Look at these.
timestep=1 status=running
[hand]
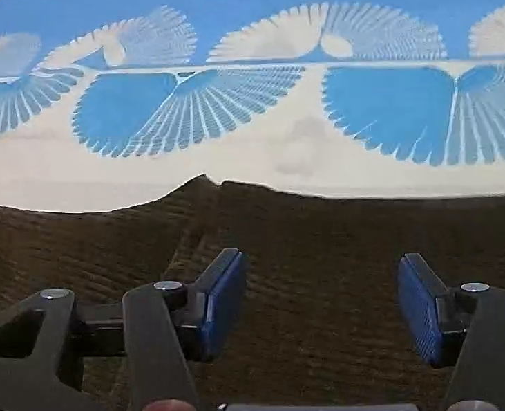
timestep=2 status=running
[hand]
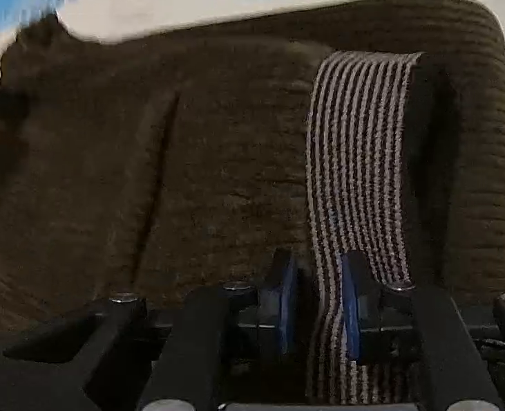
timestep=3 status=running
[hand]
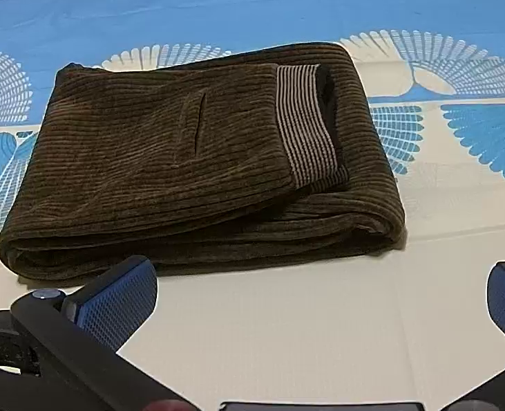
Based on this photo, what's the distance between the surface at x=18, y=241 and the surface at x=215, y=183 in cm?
roughly 17.2 cm

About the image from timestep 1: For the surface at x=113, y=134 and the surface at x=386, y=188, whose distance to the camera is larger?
the surface at x=113, y=134

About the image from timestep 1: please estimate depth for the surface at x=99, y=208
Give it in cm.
roughly 45.8 cm

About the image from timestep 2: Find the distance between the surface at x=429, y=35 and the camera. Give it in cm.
roughly 21.6 cm

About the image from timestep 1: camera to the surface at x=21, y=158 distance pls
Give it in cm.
roughly 54.9 cm

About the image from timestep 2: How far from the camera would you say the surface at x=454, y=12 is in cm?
roughly 21.8 cm

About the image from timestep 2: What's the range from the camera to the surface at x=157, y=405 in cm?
roughly 6.5 cm

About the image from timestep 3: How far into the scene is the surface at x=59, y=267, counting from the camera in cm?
roughly 40.7 cm

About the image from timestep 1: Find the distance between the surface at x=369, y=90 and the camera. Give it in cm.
roughly 49.0 cm

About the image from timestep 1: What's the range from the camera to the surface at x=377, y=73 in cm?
roughly 50.9 cm

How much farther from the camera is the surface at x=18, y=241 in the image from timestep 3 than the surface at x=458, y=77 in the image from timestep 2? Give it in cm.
19.0 cm

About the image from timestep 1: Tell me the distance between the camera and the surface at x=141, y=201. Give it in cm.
roughly 45.2 cm

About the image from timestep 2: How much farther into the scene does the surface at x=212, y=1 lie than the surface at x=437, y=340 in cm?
roughly 31.6 cm

